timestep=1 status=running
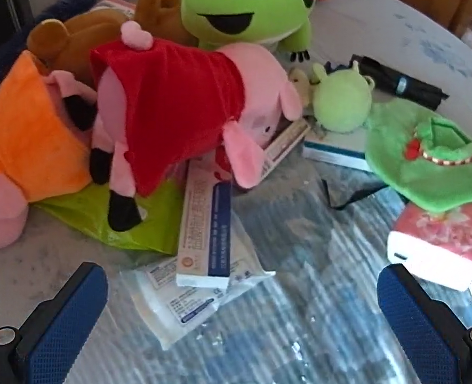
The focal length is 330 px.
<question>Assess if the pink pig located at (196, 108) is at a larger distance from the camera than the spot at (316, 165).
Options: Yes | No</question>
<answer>No</answer>
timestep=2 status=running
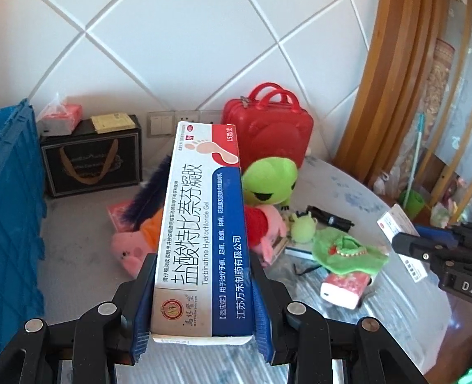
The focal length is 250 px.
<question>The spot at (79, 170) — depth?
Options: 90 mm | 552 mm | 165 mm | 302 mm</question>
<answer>552 mm</answer>
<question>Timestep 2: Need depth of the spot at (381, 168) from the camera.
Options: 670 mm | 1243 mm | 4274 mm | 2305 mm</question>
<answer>1243 mm</answer>
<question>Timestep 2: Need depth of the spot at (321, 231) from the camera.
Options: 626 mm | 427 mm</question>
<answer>626 mm</answer>
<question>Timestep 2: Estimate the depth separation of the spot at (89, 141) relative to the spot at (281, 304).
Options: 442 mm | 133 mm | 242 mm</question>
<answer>442 mm</answer>
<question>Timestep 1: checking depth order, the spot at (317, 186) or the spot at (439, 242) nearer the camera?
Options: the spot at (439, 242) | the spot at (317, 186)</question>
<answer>the spot at (439, 242)</answer>
